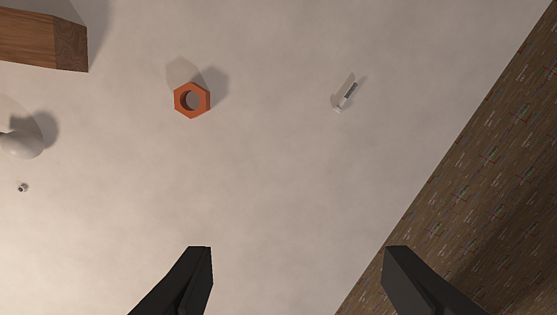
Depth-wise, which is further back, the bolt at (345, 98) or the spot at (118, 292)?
spot at (118, 292)
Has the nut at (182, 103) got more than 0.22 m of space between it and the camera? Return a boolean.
True
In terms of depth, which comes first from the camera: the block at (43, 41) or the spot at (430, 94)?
block at (43, 41)
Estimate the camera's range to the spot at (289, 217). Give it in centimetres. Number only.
36
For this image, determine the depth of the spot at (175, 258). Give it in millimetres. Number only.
378
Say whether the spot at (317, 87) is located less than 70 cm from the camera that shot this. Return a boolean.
True
